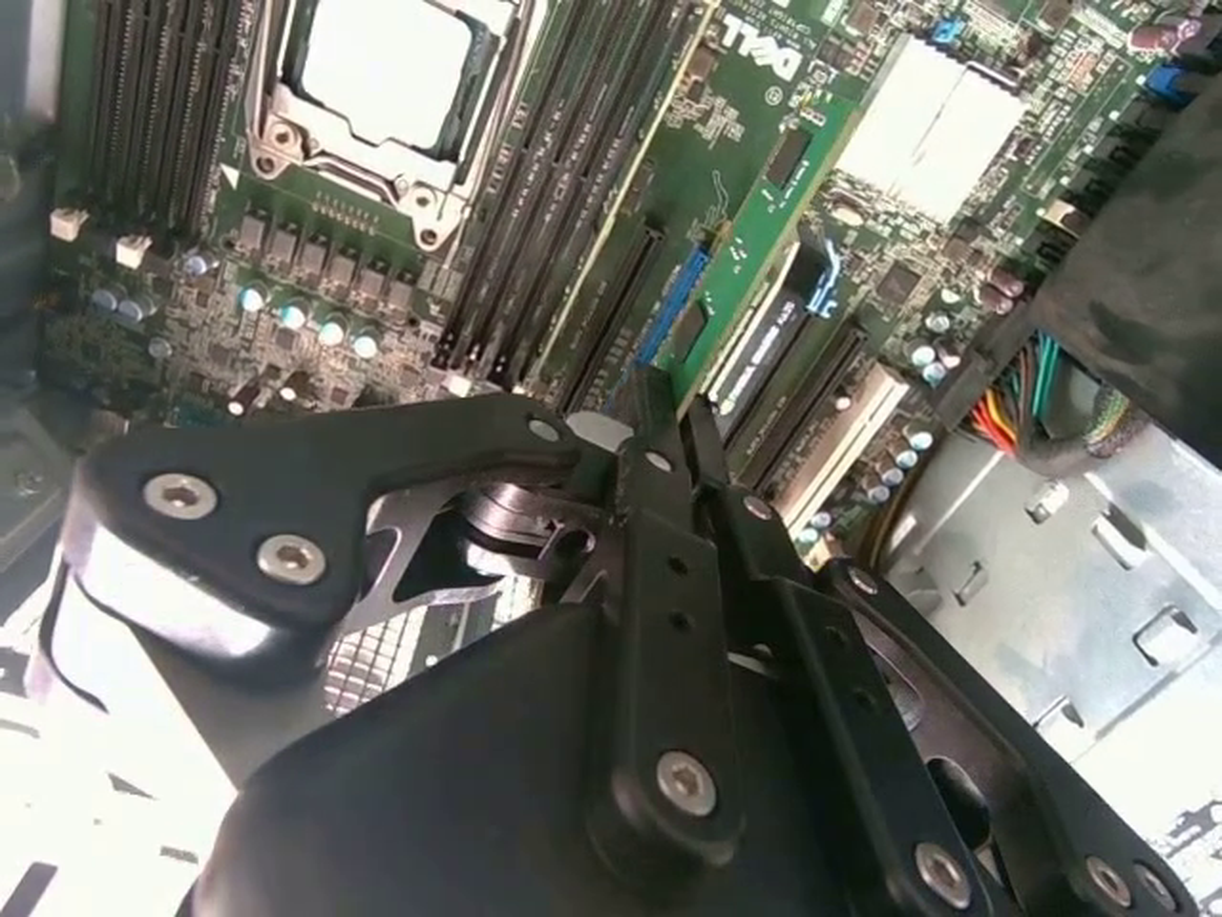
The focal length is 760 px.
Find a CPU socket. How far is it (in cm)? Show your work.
Position in the image: (384, 96)
Opposite edges: (257, 41), (500, 130)
Size in pixels = sqrt((500 - 257)^2 + (130 - 41)^2) = 259 px
Real size: about 7.6 cm
Depth = focal length * real size / size in pixels = 760 * 7.6 / 259 = 22.3 cm
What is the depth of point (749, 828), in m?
0.072
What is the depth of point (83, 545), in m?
0.070
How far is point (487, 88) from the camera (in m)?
0.230
